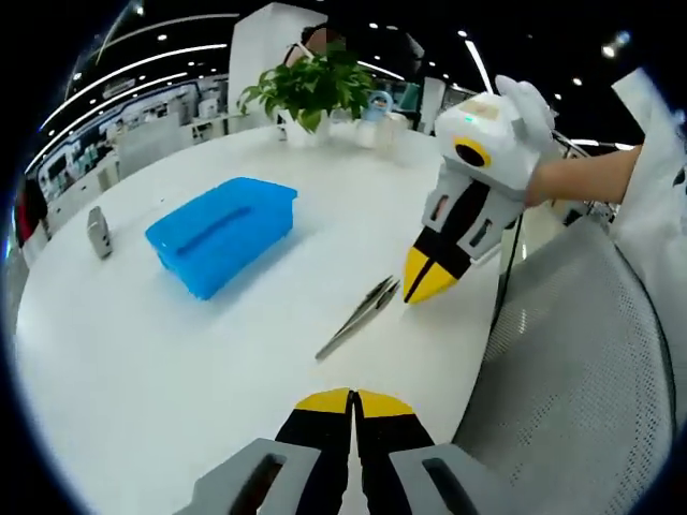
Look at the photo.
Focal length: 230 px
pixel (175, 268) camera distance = 6.4 in.
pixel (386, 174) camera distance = 19.3 in.
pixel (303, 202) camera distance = 13.5 in.
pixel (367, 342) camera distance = 7.5 in.
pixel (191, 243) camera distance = 9.4 in.
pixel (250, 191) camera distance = 11.3 in.
